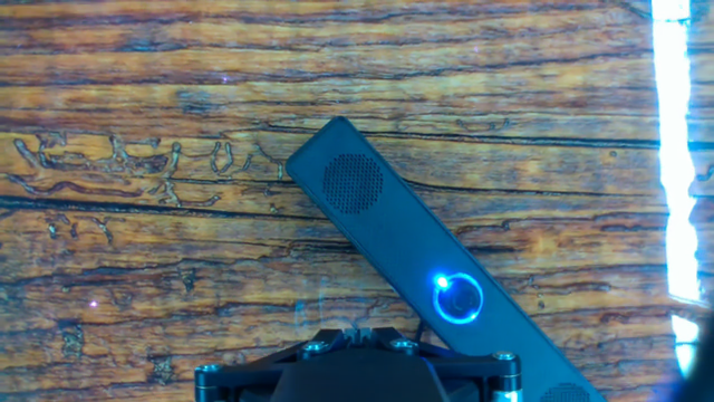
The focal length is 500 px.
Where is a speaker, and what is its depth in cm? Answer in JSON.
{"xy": [340, 171], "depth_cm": 36.0}
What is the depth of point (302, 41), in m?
0.415
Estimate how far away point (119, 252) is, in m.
0.414
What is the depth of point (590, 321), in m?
0.425
